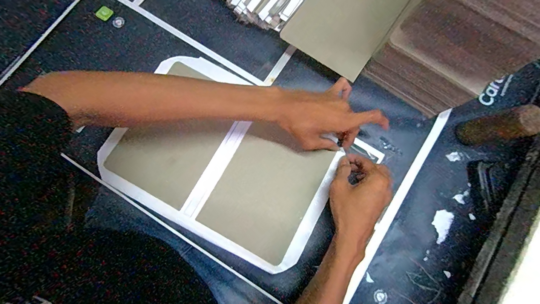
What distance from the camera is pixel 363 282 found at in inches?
15.58

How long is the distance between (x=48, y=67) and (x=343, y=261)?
0.570 metres

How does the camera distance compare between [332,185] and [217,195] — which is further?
[217,195]

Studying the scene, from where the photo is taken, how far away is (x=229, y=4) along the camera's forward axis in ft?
1.469

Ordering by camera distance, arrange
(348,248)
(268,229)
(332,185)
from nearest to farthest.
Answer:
(348,248) → (332,185) → (268,229)

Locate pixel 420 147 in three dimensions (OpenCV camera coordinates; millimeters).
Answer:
(251, -8, 440)

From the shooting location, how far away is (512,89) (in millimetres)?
463

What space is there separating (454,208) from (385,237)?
0.124m

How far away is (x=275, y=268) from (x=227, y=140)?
8.24 inches

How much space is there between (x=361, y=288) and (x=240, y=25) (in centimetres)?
47.6

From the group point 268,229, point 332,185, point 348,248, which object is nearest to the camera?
point 348,248

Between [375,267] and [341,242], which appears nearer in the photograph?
[341,242]

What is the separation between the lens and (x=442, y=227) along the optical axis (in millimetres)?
415

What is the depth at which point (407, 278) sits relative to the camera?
1.309 feet

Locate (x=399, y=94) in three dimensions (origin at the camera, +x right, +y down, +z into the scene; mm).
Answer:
(218, -97, 444)

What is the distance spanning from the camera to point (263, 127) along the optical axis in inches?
17.12

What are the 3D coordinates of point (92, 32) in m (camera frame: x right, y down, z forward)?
(-0.314, -0.212, 0.469)

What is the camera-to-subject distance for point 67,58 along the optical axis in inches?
18.48

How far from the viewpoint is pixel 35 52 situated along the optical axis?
1.488 feet

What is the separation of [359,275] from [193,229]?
0.260 meters

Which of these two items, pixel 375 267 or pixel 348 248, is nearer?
pixel 348 248

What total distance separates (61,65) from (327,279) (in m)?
0.559

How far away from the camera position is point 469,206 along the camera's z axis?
0.422m
